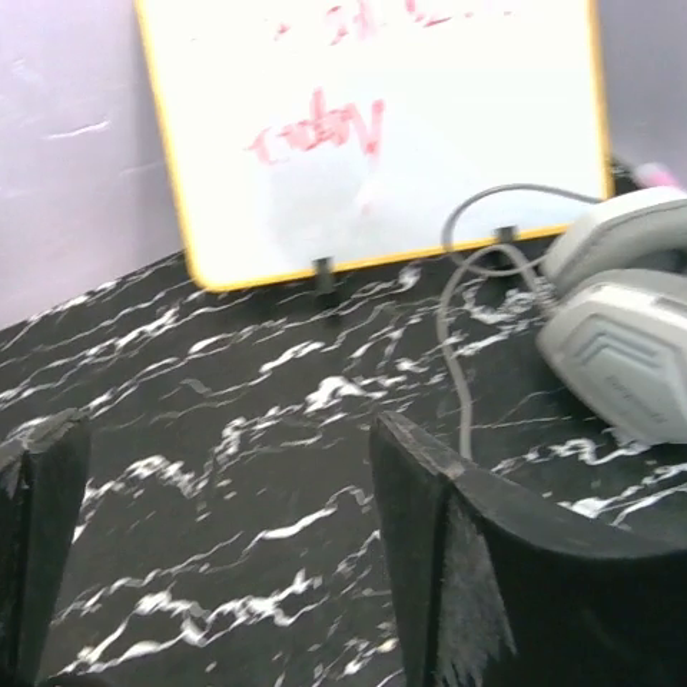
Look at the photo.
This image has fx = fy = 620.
**Question:** Measuring sideways from the light grey headphones, which edge of the frame, left or right, could a ruler reach in the shortest distance?
**Answer:** right

**Question:** If someone wants the gripper to back off from the light grey headphones, which way, left or right, should they move it in the camera's view?
**Answer:** left

